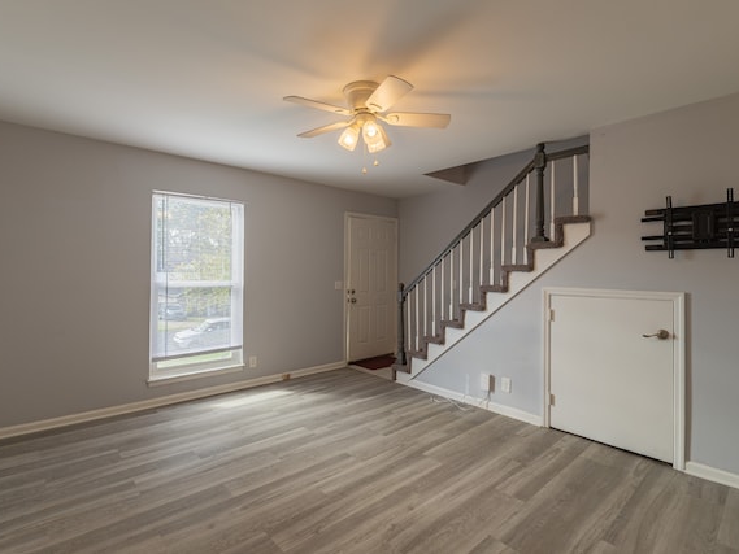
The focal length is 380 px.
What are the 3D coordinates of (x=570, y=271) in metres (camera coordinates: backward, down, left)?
(-3.18, -0.04, -1.70)

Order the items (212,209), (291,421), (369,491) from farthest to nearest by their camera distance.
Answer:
1. (212,209)
2. (291,421)
3. (369,491)

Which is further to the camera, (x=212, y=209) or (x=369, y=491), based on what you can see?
(x=212, y=209)

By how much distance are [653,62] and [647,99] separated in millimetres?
519

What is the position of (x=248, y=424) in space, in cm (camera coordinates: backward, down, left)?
(-339, 131, 107)

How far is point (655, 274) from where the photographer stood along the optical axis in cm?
275

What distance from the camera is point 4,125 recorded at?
10.2ft

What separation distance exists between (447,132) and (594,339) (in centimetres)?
208

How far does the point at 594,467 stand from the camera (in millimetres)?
2659

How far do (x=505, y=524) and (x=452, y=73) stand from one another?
102 inches

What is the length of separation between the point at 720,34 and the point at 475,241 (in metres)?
3.15

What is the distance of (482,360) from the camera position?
150 inches

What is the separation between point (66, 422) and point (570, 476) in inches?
160

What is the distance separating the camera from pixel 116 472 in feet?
8.58

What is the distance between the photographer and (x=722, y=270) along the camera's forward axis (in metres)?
2.48

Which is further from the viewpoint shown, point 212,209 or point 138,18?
point 212,209

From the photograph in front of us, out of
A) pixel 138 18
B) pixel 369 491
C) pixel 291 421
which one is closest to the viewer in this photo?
pixel 138 18

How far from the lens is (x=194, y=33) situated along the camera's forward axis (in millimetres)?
1918

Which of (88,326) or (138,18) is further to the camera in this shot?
(88,326)

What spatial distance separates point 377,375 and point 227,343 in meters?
1.88

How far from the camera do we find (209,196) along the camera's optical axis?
4148mm

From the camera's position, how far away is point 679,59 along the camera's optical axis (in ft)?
6.76

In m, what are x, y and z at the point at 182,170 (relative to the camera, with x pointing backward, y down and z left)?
(-3.98, -1.10, 1.93)
